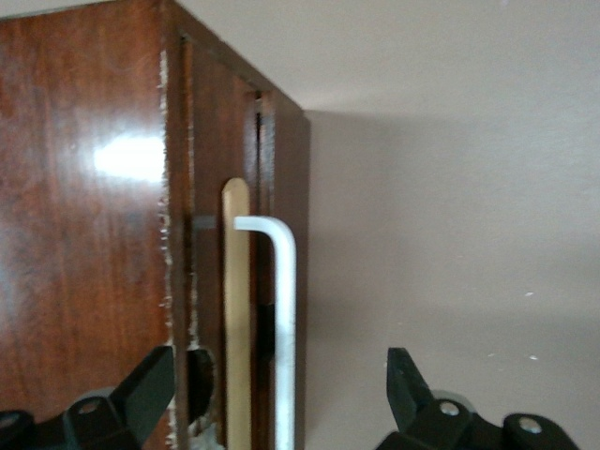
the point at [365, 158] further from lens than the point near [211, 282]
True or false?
True

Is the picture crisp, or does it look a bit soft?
It looks a bit soft and grainy, with a bright glare spot on the left.

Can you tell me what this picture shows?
A gripper's two black fingers reach toward a glossy reddish-brown wooden cabinet with a pale curved bar handle, beside a plain light wall.

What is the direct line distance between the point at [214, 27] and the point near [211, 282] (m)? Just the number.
0.288

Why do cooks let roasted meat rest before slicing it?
Resting helps the meat hold on to more of its juices when it is cut.

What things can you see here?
Wooden cabinet, pale curved handle, light wooden strip, black gripper fingers, plain wall.

